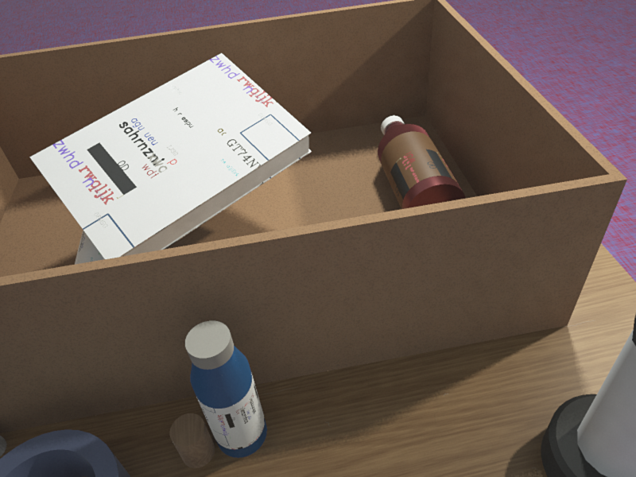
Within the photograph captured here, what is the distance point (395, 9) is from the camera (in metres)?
0.660

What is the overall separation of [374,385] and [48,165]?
14.98 inches

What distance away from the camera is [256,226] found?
24.39 inches

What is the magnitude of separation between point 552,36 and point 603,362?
2556mm

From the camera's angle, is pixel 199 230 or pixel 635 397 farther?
pixel 199 230

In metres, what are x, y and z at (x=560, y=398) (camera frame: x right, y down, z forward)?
(0.202, 0.134, 0.438)

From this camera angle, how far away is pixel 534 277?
0.433m

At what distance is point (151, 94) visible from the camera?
57.3cm

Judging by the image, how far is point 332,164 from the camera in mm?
699

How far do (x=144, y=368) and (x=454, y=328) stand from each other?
10.42 inches

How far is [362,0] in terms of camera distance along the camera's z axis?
3131 millimetres

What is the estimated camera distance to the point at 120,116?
0.556m

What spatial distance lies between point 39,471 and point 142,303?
0.512 feet

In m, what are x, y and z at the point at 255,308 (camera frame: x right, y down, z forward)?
(-0.047, 0.053, 0.400)

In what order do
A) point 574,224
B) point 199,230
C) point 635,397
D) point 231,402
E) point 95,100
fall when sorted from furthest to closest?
1. point 95,100
2. point 199,230
3. point 574,224
4. point 231,402
5. point 635,397

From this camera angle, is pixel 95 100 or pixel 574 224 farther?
pixel 95 100

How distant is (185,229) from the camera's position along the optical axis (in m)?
0.512
